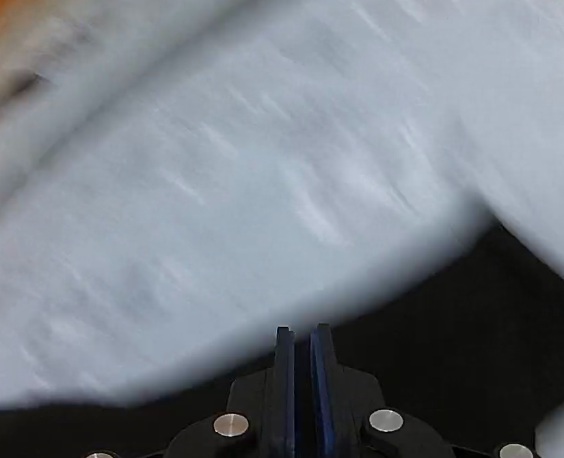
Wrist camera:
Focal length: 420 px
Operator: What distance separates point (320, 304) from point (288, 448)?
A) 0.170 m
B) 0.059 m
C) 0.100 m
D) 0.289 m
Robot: A
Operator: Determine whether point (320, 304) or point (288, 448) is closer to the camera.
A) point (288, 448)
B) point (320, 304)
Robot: A
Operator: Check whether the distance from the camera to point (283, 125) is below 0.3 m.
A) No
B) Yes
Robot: A
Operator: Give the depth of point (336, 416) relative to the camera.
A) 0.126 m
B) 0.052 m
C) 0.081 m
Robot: C
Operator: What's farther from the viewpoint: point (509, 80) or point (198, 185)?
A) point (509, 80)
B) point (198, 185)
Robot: B
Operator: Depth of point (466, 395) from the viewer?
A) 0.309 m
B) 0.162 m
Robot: B
